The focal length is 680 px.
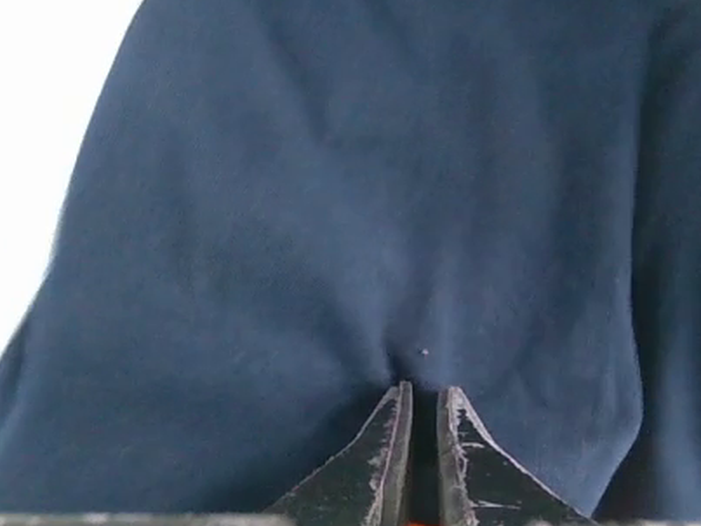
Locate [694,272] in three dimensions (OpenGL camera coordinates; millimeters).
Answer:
(77, -2, -145)

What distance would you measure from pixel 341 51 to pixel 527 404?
85mm

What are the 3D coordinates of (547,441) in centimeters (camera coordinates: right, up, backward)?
(4.3, -3.9, -14.4)

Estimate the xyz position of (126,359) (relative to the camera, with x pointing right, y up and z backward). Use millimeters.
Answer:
(-38, -17, -121)

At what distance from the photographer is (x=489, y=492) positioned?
0.280 ft

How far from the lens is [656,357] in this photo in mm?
147

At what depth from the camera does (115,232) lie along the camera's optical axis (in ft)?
0.407

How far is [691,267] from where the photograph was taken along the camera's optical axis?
5.73 inches

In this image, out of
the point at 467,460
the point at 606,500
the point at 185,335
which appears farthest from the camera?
the point at 606,500

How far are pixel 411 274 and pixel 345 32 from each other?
2.00 inches

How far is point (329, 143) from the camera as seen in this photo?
0.457 ft

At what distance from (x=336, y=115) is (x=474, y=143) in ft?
0.107

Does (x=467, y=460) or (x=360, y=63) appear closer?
(x=467, y=460)

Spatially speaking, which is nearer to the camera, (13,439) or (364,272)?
(13,439)

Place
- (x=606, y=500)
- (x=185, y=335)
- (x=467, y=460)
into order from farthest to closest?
(x=606, y=500)
(x=185, y=335)
(x=467, y=460)

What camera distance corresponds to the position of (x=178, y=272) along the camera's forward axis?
12.6 centimetres

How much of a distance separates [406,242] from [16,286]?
7.6 cm

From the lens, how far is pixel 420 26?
149 millimetres

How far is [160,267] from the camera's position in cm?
12.5

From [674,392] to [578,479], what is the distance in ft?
0.095

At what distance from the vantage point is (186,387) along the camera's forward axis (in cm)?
12.3

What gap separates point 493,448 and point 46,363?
2.97 inches

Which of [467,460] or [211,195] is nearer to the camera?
[467,460]
